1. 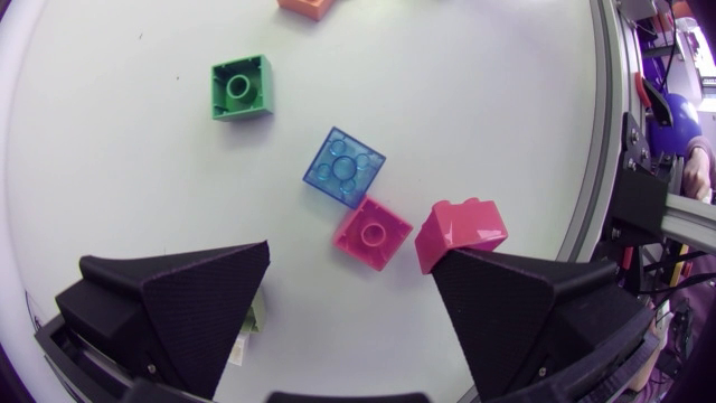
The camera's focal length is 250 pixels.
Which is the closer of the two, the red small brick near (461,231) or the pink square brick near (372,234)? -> the red small brick
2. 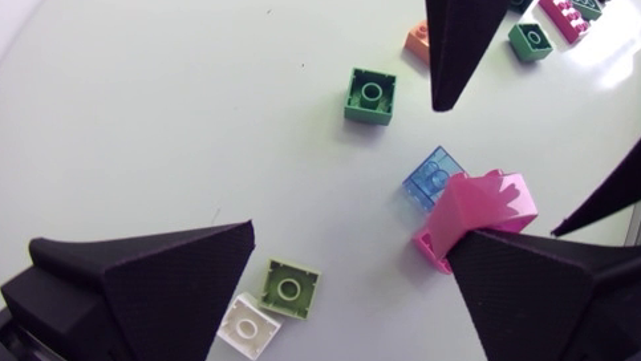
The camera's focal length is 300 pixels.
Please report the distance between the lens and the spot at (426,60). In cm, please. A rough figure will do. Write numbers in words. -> twenty-one centimetres
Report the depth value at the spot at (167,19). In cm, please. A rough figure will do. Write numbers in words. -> twenty-four centimetres
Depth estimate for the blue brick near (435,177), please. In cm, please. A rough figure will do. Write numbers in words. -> eighteen centimetres
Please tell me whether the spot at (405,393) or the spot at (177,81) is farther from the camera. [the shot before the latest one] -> the spot at (405,393)
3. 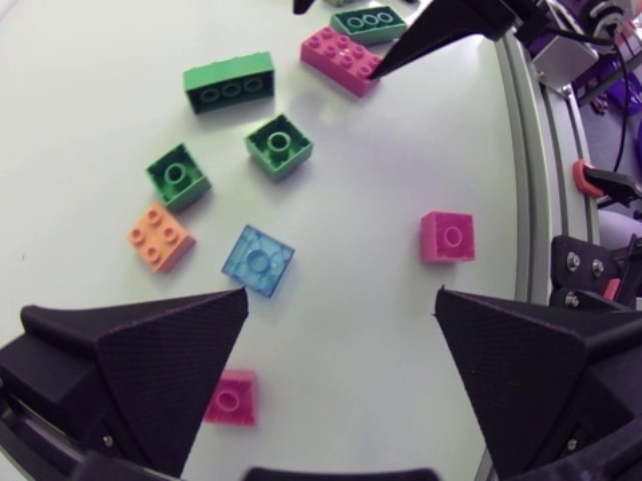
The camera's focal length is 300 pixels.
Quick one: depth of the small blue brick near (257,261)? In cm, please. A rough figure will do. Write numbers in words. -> seventeen centimetres
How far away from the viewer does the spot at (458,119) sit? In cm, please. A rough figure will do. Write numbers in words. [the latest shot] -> twenty-two centimetres
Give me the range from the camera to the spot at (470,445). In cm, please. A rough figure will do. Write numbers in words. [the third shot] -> eighteen centimetres
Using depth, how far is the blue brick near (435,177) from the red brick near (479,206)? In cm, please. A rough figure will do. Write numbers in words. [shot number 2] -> nine centimetres
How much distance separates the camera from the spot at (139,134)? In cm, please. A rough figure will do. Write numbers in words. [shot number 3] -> nineteen centimetres
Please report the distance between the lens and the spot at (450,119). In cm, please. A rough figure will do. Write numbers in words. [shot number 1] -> fifteen centimetres
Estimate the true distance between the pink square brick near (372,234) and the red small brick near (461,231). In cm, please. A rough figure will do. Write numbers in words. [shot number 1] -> five centimetres
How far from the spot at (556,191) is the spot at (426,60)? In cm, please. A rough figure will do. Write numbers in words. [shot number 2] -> fifteen centimetres
